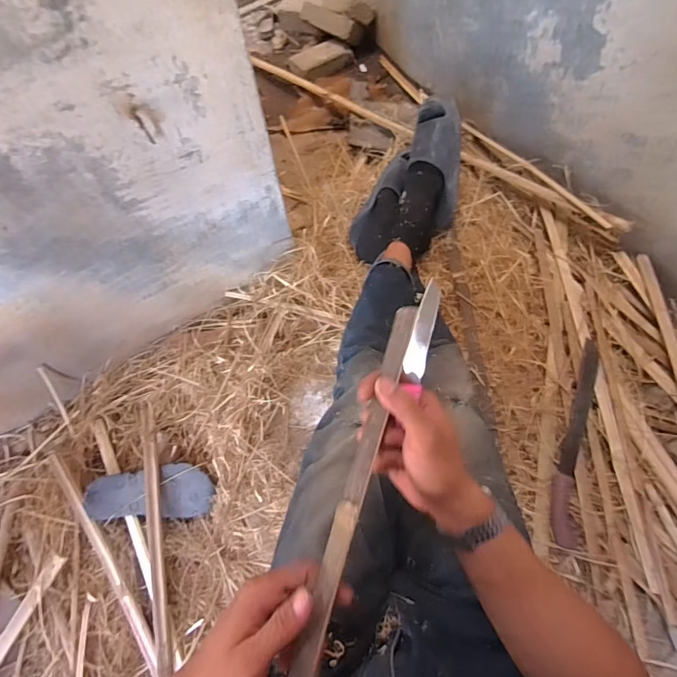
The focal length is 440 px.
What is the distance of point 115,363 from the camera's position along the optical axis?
1020 millimetres

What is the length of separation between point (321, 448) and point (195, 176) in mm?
508

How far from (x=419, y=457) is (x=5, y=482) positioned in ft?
3.305

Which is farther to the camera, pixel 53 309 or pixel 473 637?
pixel 53 309

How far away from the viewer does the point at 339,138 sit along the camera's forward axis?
1.362 meters

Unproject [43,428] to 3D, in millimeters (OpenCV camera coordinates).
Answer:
(-678, 208, 1002)

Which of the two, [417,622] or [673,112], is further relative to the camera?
[673,112]

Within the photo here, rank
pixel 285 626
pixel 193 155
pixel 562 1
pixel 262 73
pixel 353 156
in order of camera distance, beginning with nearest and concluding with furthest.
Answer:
1. pixel 285 626
2. pixel 193 155
3. pixel 562 1
4. pixel 353 156
5. pixel 262 73

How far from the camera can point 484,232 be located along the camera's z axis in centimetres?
103.0

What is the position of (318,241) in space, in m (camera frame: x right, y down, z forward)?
(-0.050, -0.239, 1.079)

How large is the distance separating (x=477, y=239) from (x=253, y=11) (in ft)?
4.678

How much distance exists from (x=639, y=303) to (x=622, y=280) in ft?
0.223

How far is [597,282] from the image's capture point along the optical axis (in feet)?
3.251

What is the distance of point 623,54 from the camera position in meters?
0.855

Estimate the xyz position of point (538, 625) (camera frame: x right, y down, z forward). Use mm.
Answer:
(175, 251, 382)

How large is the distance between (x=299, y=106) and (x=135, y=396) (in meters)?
1.059

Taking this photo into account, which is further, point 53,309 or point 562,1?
point 562,1

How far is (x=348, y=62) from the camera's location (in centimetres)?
152.2

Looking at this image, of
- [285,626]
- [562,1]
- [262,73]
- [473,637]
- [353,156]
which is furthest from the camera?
[262,73]

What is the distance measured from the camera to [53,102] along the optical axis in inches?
22.31

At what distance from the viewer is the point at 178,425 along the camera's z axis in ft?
3.128

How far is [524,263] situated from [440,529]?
76.8 cm

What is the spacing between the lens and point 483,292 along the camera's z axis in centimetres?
99.0
